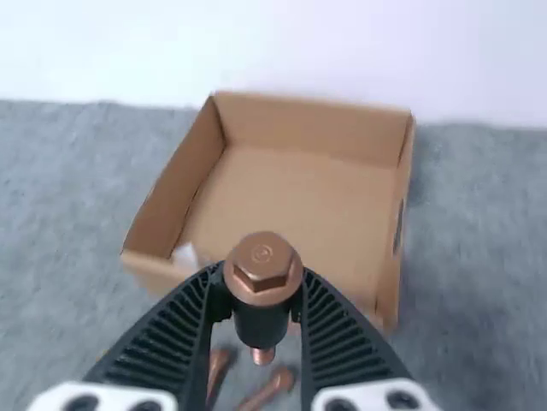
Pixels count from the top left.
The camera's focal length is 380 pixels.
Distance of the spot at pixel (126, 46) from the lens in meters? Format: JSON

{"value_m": 0.414}

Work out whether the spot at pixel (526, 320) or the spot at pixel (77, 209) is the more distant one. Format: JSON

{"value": "spot at pixel (77, 209)"}

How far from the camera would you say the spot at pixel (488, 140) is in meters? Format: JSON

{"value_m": 0.397}

